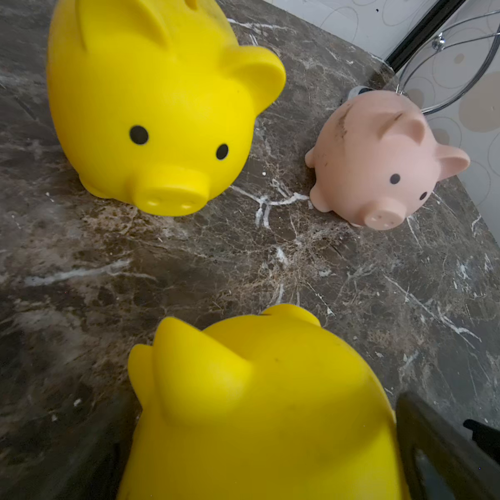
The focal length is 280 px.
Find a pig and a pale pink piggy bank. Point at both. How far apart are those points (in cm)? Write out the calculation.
Pig: at (159, 91), depth ≈ 10.9 cm
Pale pink piggy bank: at (378, 158), depth ≈ 21.5 cm
Difference in the image plane ≈ 13.0 cm
Depth difference = 21.5 − 10.9 = 10.6 cm
Total distance = √(difference in the image plane² + depth difference²) = √(13.0² + 10.6²) = 16.8 cm
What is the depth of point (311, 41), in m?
0.445
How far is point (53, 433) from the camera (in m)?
0.120
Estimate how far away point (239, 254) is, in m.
0.208
